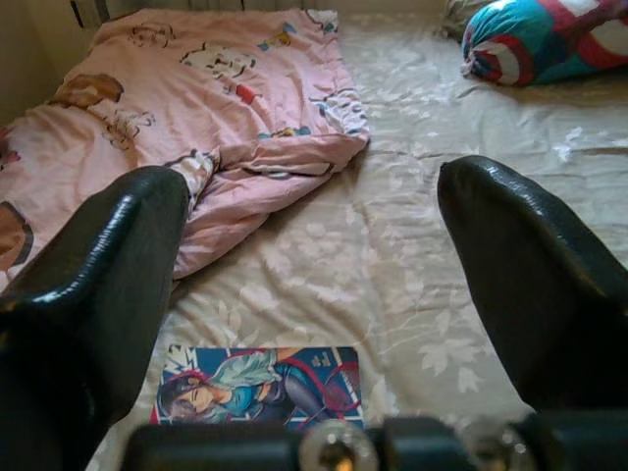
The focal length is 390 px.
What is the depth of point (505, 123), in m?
0.61
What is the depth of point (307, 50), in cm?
76.1
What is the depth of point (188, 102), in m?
0.60
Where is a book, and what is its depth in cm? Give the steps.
Position in the image: (261, 385)
Edge pixels: (158, 386), (360, 388)
Size in pixels = sqrt((360 - 158)**2 + (388 - 386)**2) = 202 px
Real size ~ 15.2 cm
Depth = focal length * real size / size in pixels = 390 * 15.2 / 202 = 29.3 cm
